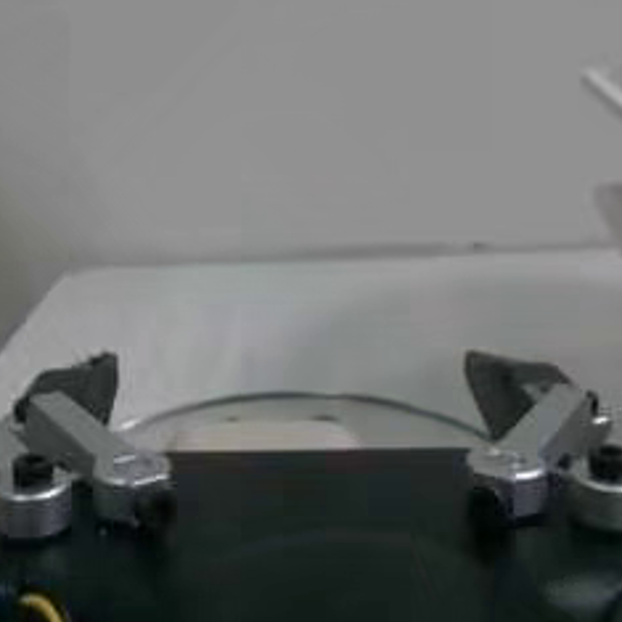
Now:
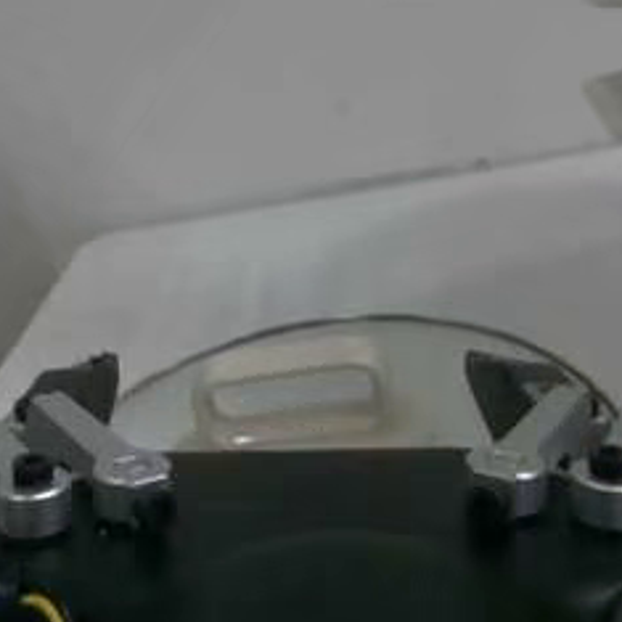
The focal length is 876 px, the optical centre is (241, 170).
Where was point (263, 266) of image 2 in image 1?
[244, 324]
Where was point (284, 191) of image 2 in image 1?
[274, 248]
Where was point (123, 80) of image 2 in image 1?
[127, 116]
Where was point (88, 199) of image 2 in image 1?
[76, 230]
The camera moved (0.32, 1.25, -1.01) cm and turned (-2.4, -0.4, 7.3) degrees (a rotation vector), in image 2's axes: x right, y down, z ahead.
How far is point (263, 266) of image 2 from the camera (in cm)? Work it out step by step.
Same point in image 1: (244, 324)
Lens distortion: small
With the camera's turn undone = (244, 324) rotated by (2.4, 0.4, -7.3) degrees = (267, 285)
Parallax in y = 285 - 266 = 19 px
Pixels from centre = 285 - 170 = 115 px
Depth = (focal length * move down - pixels from centre * move ahead) / parallax = (876 * 1.25 - 115 * (-1.01)) / 19 = (1095 - (-116.15)) / 19 = 1211.15 / 19 = 63.7 cm
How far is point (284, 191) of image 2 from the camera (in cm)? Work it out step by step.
Same point in image 1: (274, 248)
Lens distortion: small
With the camera's turn undone = (274, 248) rotated by (2.4, 0.4, -7.3) degrees = (287, 206)
Parallax in y = 206 - 191 = 15 px
Pixels from centre = 206 - 170 = 36 px
Depth = (focal length * move down - pixels from centre * move ahead) / parallax = (876 * 1.25 - 36 * (-1.01)) / 15 = (1095 - (-36.36)) / 15 = 1131.36 / 15 = 75.4 cm
